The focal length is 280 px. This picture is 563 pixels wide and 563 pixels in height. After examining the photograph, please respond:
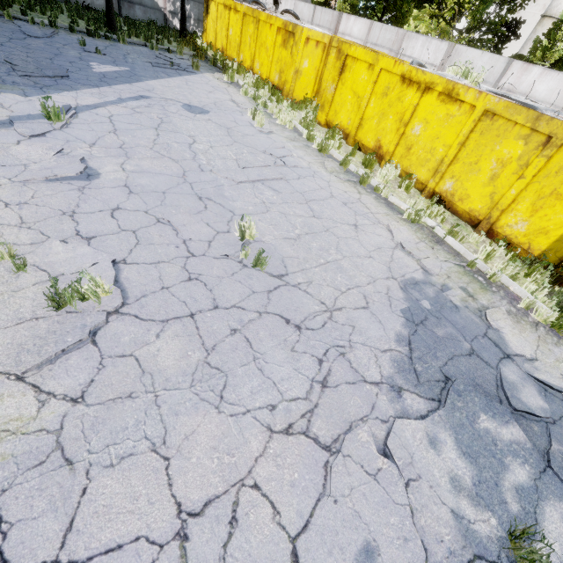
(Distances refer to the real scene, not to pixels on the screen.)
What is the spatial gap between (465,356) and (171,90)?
11660 millimetres

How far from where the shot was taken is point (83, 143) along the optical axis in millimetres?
5691

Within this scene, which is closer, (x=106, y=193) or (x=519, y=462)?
(x=519, y=462)

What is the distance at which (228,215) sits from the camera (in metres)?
5.12

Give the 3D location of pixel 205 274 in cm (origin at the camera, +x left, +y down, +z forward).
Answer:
(106, -10, 394)

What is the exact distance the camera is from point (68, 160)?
16.6ft

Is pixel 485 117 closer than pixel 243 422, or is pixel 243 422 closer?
pixel 243 422

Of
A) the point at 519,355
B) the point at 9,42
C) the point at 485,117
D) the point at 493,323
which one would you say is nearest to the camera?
the point at 519,355

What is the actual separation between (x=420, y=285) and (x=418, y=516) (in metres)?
3.46

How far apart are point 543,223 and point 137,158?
8.82m

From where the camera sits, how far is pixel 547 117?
5.78 m

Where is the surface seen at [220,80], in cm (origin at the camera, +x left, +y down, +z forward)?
(273, -899, 1259)

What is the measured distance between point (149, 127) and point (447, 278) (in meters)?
7.68

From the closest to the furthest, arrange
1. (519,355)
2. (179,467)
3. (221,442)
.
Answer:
(179,467), (221,442), (519,355)

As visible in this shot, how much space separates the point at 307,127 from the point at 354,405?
9359mm

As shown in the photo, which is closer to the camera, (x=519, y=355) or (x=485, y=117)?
(x=519, y=355)

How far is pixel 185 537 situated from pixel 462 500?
247cm

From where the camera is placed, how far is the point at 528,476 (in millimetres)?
2920

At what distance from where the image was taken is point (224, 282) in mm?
3904

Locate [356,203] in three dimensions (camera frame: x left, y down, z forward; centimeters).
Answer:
(-182, -189, 682)

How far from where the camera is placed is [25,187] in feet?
14.1

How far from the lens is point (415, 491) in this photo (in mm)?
2602

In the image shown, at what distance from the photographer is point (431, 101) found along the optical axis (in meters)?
7.64
